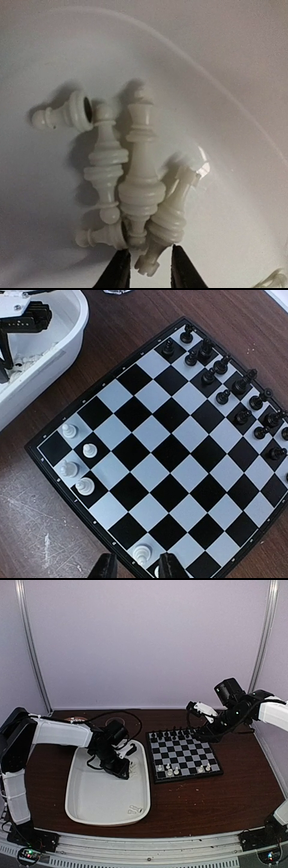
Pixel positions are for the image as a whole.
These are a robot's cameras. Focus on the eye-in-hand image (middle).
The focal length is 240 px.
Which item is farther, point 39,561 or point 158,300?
point 158,300

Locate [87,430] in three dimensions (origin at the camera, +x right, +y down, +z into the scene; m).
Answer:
(-0.065, -0.004, 0.269)

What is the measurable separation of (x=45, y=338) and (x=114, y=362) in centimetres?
11.5

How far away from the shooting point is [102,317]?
12.82 inches

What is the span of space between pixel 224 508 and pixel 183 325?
24.7cm

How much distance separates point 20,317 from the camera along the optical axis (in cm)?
19.5

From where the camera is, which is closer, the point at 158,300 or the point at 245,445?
the point at 245,445

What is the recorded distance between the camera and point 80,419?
0.272m

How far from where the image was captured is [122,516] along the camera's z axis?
0.248m

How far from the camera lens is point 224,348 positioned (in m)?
0.319

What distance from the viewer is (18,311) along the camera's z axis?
0.628 feet

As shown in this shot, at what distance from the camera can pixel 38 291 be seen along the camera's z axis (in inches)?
8.02

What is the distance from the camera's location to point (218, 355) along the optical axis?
0.975 feet

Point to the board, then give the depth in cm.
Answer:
[172,447], 26.7 cm

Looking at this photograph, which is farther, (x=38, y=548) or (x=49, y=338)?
(x=49, y=338)

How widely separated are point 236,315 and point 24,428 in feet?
1.199

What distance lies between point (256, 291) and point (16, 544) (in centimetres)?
56.3

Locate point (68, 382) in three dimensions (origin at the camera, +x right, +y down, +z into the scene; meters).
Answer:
(-0.100, -0.069, 0.299)
